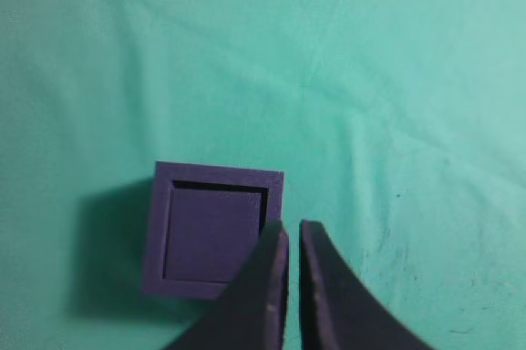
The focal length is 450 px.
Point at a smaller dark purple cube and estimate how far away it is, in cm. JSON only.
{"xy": [210, 211], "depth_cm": 27.4}
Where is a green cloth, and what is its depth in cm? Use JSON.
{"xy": [394, 65], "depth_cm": 36.8}
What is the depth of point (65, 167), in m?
0.349
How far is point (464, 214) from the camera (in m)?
0.356
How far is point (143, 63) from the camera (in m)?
0.361
